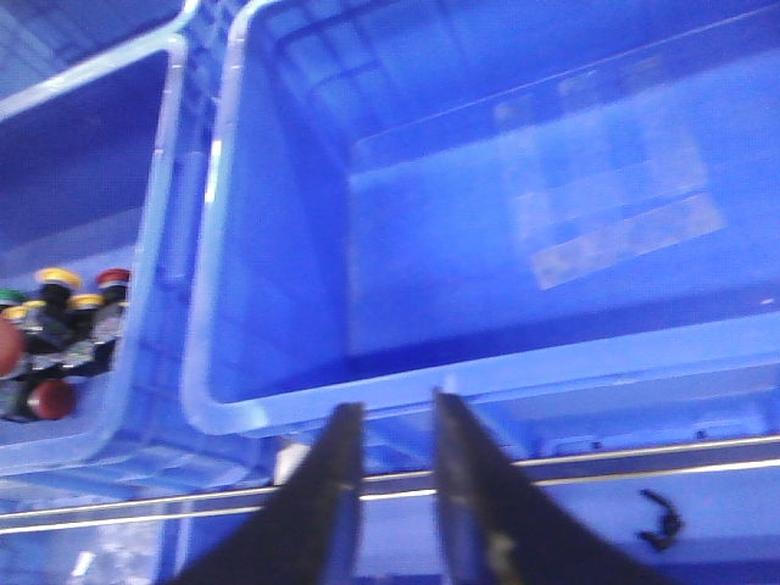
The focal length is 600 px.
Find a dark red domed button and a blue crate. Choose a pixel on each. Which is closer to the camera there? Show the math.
Dark red domed button: at (53, 399), depth ≈ 56.8 cm
Blue crate: at (507, 204), depth ≈ 48.3 cm
Compare the depths: 48.3 < 56.8
Closer: blue crate
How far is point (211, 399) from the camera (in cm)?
30.4
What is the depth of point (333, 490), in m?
0.090
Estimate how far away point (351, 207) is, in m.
0.538
